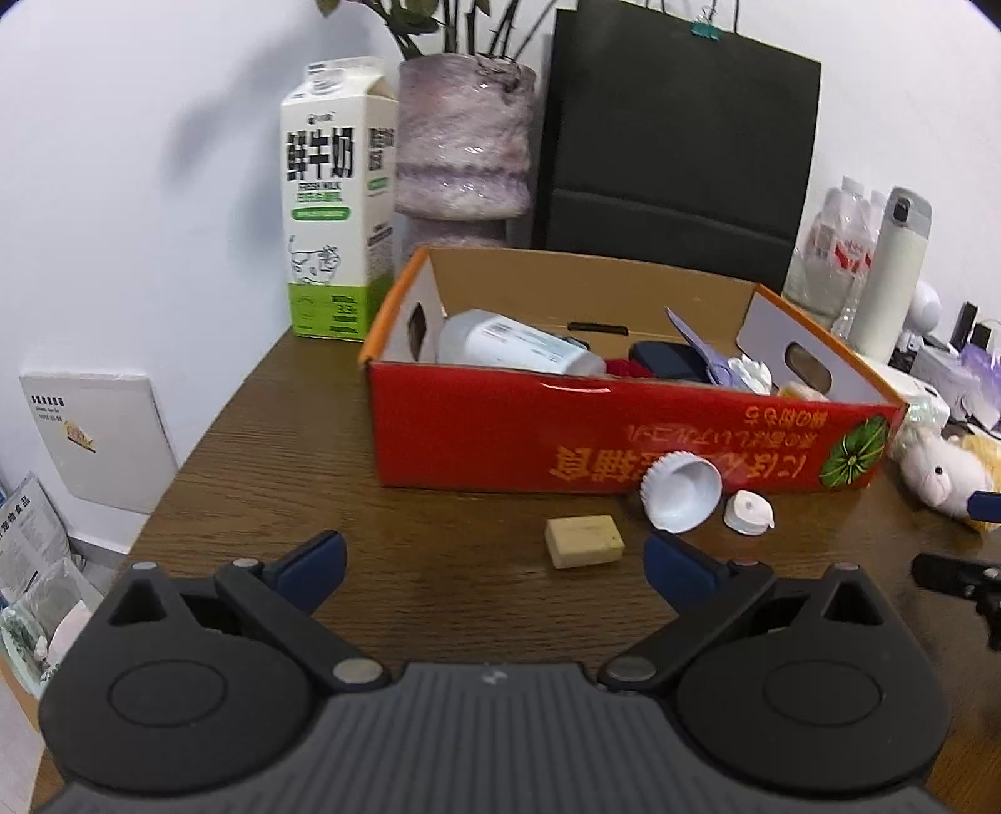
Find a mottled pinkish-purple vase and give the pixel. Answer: (466, 138)
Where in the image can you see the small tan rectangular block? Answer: (585, 542)
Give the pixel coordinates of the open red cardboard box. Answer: (500, 432)
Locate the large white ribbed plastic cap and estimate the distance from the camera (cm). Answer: (682, 492), 22 cm
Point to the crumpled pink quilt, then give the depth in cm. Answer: This image doesn't seem to have a crumpled pink quilt in it.
